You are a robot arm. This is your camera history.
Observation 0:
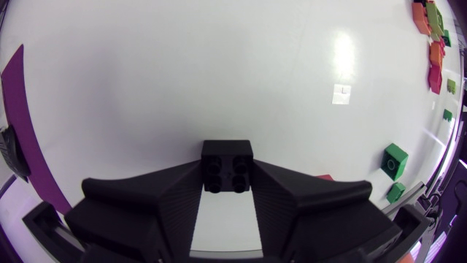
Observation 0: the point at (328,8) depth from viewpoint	8.0 cm.
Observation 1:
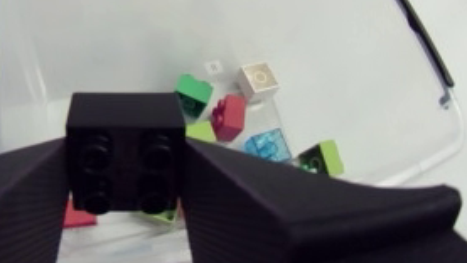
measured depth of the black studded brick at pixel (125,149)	9.8 cm.
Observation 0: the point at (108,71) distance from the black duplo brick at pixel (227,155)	10.3 cm.
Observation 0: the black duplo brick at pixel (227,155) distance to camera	9.7 cm.
